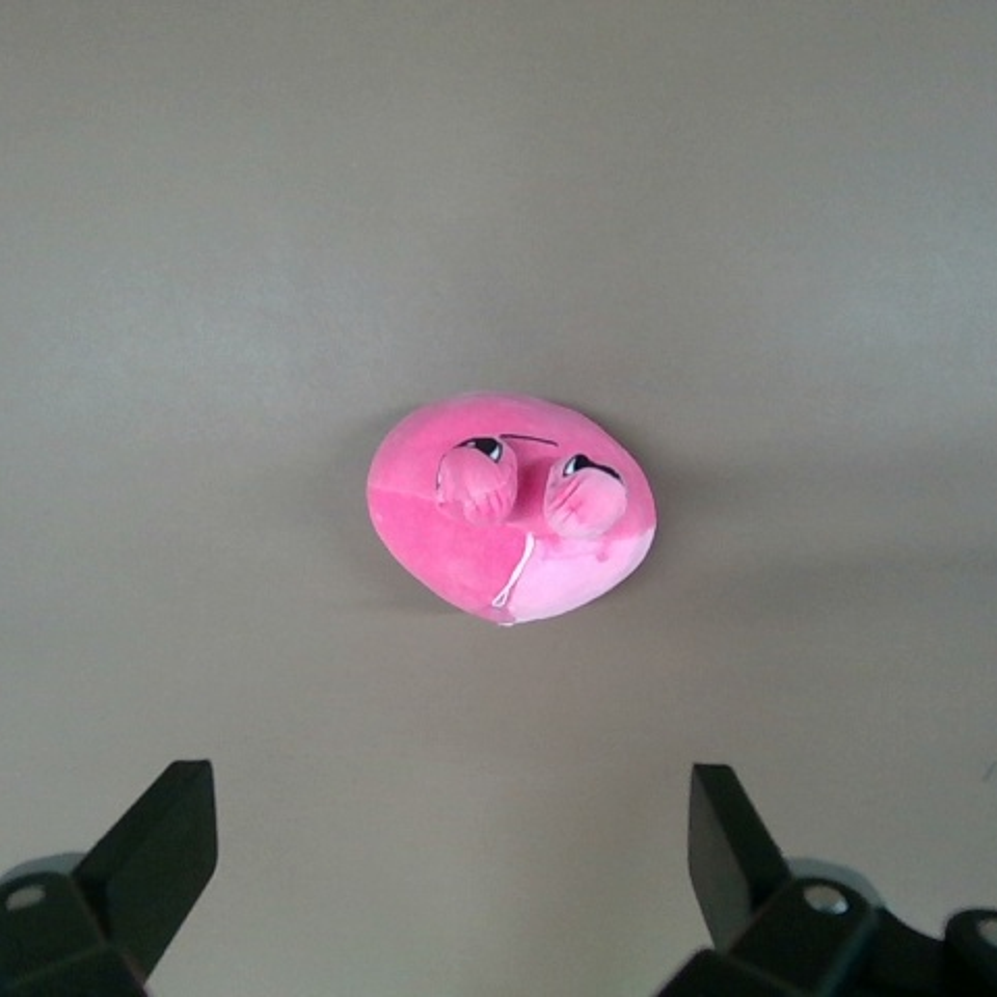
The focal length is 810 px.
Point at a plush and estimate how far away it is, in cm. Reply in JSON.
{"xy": [507, 503], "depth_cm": 42.9}
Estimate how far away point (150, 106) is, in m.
0.577
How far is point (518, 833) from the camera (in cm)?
65.4
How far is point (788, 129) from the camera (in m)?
0.572
